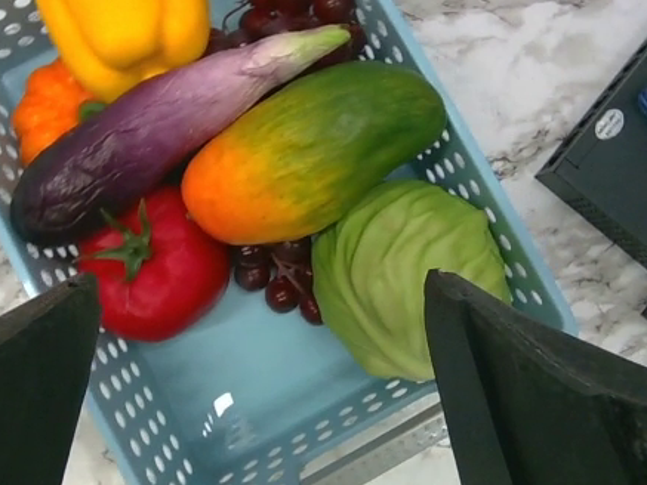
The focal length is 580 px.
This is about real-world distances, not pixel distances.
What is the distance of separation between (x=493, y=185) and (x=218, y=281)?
13.8 cm

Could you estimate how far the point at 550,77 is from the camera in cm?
35.7

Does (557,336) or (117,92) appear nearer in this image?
(557,336)

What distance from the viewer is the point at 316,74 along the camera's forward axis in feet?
0.81

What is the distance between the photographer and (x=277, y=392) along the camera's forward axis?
0.34m

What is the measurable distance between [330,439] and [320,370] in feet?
0.17

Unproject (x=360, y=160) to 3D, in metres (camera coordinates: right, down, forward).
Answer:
(0.015, -0.034, 0.241)

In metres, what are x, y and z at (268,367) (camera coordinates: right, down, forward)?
(-0.032, 0.072, 0.338)

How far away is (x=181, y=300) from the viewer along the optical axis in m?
0.27

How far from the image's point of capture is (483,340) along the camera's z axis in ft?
0.37

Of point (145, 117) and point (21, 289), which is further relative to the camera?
point (21, 289)

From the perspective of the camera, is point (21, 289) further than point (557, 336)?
Yes

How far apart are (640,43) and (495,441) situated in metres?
0.34

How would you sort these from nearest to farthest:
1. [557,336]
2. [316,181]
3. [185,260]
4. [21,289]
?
[557,336]
[316,181]
[185,260]
[21,289]

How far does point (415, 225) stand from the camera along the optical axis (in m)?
0.25

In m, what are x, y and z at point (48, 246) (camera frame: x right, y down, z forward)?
(-0.128, 0.002, 0.262)

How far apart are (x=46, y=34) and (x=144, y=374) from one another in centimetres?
20.3

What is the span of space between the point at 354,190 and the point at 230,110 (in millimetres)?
64

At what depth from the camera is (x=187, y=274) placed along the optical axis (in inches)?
10.76

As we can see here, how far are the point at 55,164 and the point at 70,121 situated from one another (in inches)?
2.00

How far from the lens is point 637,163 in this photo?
333mm

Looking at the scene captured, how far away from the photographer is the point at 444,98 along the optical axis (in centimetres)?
26.5

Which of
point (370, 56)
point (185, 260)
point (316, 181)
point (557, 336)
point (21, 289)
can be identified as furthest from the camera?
point (21, 289)
